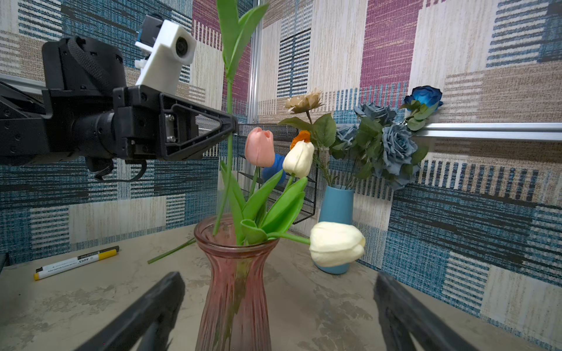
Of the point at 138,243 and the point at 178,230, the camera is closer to the point at 138,243.
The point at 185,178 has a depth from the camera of 792mm.
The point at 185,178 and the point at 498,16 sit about 973mm from each other.
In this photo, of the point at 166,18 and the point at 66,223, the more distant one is the point at 166,18.
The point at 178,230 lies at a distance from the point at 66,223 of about 298mm.
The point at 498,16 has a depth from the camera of 413mm.
